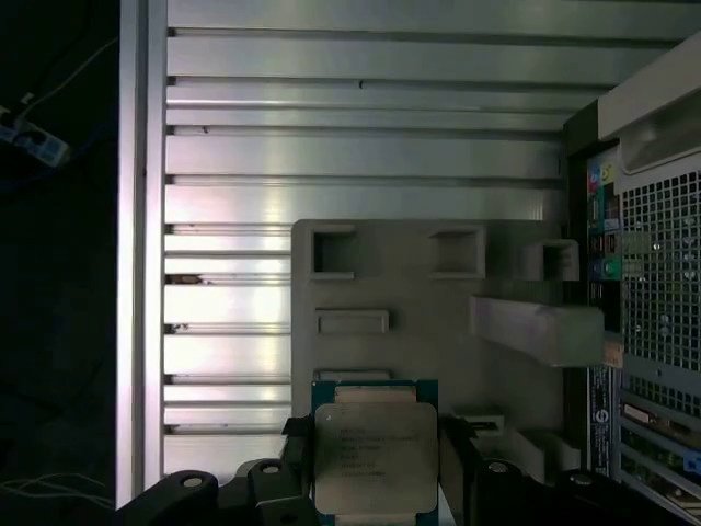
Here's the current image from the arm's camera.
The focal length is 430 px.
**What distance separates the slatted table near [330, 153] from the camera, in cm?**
The z-distance from the camera to the slatted table near [330, 153] is 34.9 centimetres.

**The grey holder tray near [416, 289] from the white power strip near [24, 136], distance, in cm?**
The distance separating the grey holder tray near [416, 289] and the white power strip near [24, 136] is roughly 124.9 centimetres.

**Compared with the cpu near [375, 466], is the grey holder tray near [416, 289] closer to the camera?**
No.

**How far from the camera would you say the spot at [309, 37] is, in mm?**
The z-distance from the camera to the spot at [309, 37] is 350 millimetres.

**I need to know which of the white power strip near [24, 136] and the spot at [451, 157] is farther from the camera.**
Given the white power strip near [24, 136] and the spot at [451, 157], the farther one from the lens is the white power strip near [24, 136].

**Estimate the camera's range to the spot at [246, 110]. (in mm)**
From the viewpoint of this photo, the spot at [246, 110] is 347 millimetres away.

